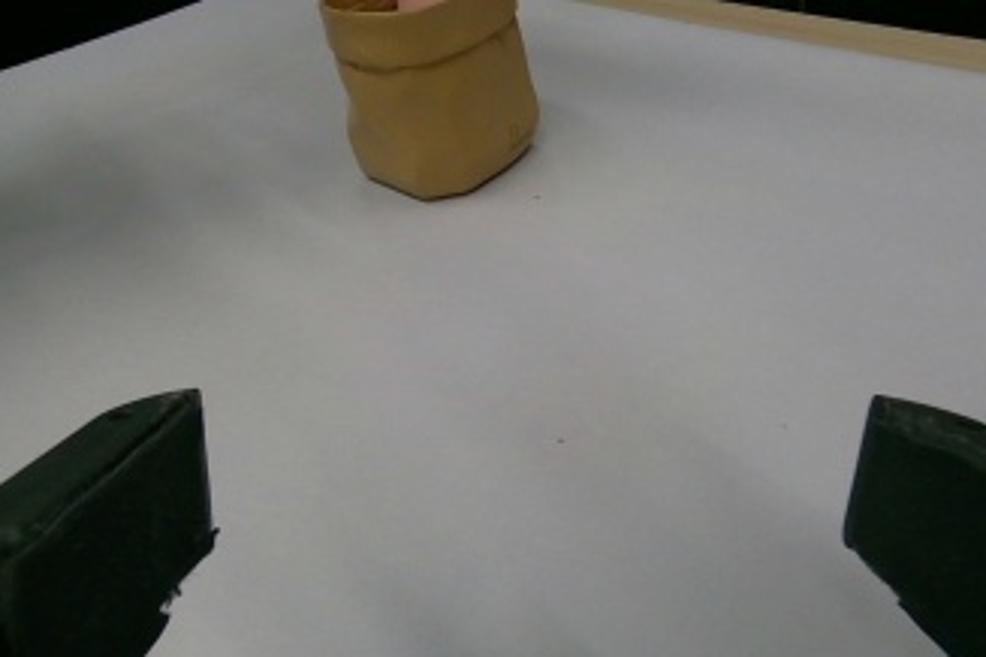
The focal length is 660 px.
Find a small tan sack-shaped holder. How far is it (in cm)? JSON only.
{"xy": [432, 64], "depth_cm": 24.0}
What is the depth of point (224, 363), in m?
0.23
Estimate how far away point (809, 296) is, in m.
0.21
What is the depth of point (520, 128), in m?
0.28
